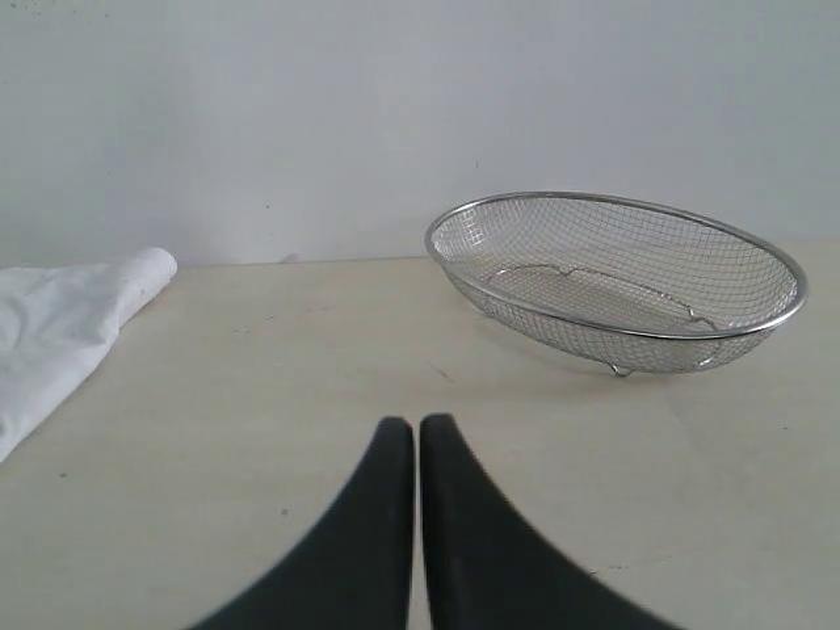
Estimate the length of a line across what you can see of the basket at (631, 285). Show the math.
True size ≈ 29.9 cm
Edges: (427, 233), (777, 326)
Size in the image = √((777 - 427)² + (326 - 233)²) = 362 px
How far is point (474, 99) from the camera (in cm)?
62.3
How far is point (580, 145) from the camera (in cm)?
64.2
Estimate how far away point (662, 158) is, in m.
0.646
